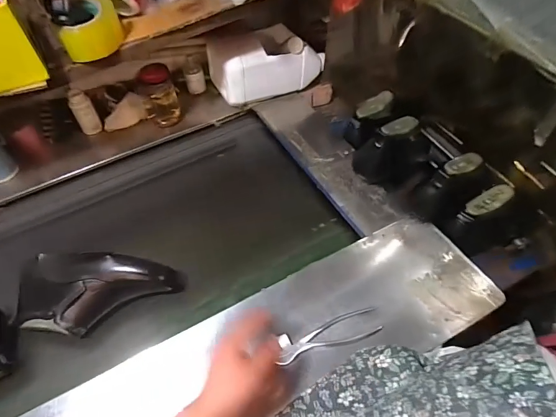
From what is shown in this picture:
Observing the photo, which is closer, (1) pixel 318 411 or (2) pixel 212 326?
(1) pixel 318 411

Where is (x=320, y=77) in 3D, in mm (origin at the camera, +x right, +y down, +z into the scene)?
(117, -360, 976)

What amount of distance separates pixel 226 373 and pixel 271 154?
0.56 m

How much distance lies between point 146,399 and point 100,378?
3.07 inches

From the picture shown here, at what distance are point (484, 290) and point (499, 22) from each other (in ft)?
1.42

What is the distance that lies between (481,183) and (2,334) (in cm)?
93.0

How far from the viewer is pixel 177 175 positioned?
83.5cm

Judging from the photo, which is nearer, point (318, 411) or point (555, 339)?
point (318, 411)

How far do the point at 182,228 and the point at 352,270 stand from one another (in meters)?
0.42

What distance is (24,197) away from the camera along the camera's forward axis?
2.637 feet

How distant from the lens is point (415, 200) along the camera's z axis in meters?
0.73

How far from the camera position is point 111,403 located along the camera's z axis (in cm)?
51.1

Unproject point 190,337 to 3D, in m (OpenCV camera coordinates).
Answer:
(-0.146, 0.215, 0.566)

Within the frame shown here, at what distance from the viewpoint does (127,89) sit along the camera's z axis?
3.019 ft

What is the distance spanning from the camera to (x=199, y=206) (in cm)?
84.6

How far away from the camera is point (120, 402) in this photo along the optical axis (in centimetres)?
51.4

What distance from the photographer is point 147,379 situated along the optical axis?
0.54 meters

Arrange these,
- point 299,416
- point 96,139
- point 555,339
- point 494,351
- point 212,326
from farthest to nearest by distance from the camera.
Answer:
point 96,139
point 555,339
point 212,326
point 299,416
point 494,351

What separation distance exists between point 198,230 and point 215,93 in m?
0.41

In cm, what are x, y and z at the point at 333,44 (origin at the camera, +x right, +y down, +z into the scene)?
(13.7, -40.6, 88.8)

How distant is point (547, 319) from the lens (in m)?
1.04

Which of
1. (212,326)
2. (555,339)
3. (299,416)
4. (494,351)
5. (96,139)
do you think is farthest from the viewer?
(96,139)

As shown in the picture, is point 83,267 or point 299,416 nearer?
point 299,416
